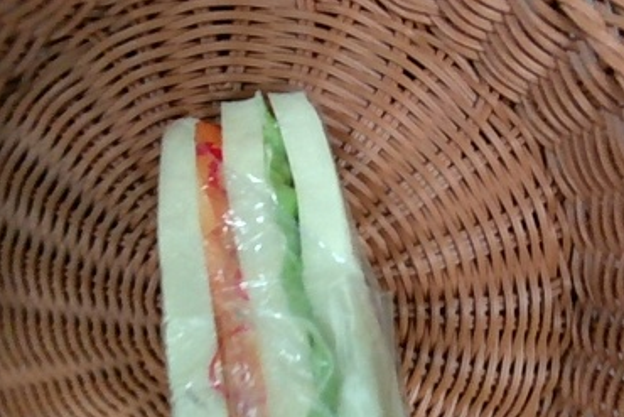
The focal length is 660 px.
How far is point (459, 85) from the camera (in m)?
0.21
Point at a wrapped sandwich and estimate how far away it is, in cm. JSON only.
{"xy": [282, 402], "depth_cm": 14.1}
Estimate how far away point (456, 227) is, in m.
0.22
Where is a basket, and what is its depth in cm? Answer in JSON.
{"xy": [540, 112], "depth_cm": 20.2}
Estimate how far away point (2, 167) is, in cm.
22.4
